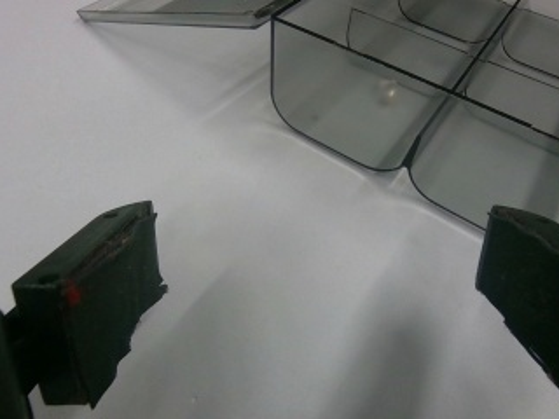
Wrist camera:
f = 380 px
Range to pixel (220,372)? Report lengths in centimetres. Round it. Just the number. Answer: 10
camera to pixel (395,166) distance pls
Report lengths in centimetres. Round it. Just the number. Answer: 14
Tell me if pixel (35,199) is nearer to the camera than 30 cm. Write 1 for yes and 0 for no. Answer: 1
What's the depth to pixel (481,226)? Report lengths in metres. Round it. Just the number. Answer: 0.13
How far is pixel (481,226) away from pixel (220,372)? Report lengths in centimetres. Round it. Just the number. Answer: 10
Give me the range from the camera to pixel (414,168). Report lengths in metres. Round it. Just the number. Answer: 0.13
